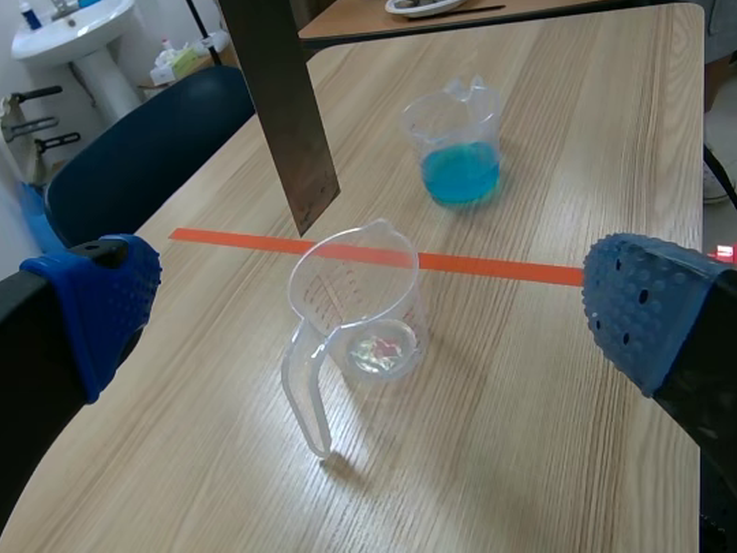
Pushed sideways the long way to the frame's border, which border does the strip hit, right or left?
Left.
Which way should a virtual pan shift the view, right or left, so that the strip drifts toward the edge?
Left.
